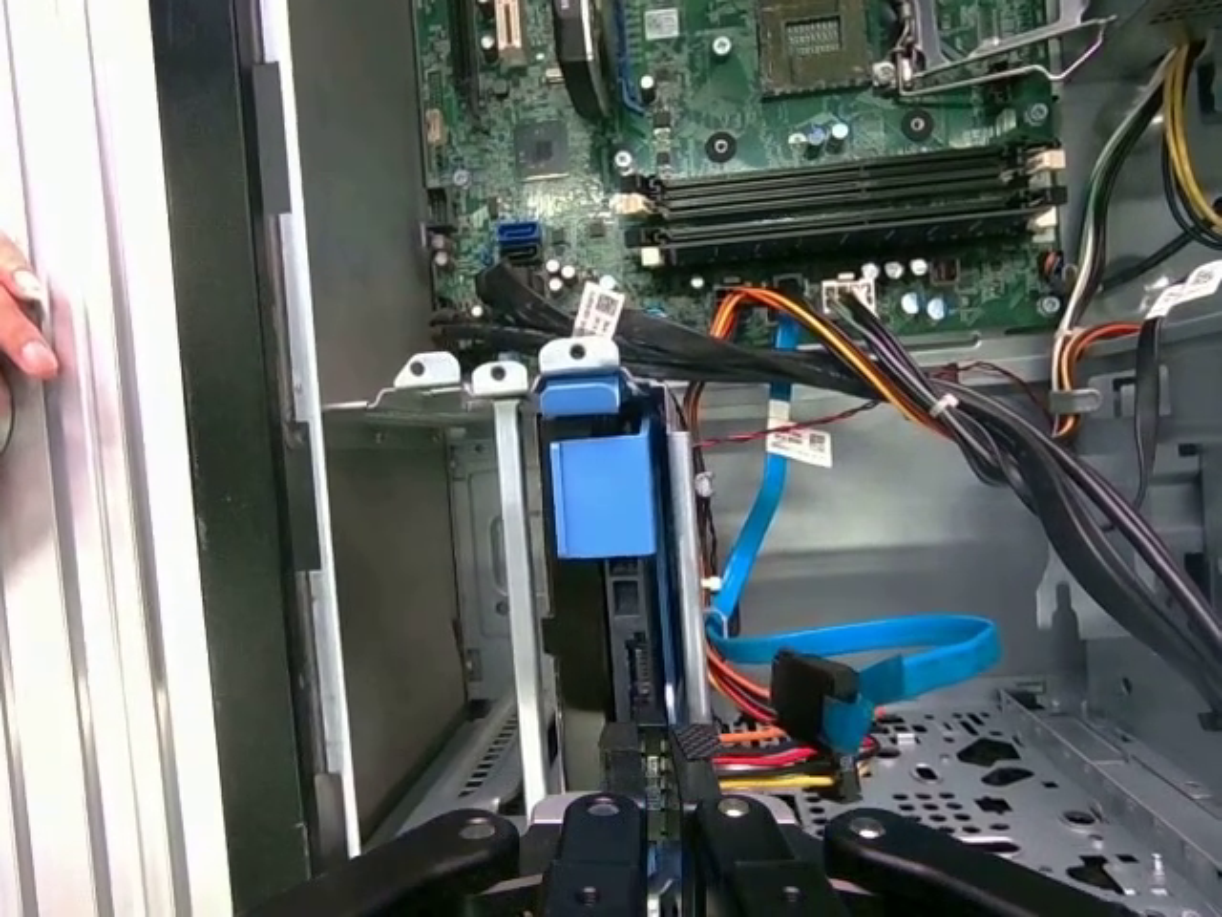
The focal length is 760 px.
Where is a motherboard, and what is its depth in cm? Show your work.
Location: (663, 151)
Opposite edges: (426, 167), (1062, 167)
Size in the image = 1062 - 426 = 636 px
Actual size ≈ 24.1 cm
Distance from the camera = focal length · actual size / size in the image = 760 · 24.1 / 636 = 28.8 cm
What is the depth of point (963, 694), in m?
0.31
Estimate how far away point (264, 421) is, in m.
0.16
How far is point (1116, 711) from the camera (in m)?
0.28
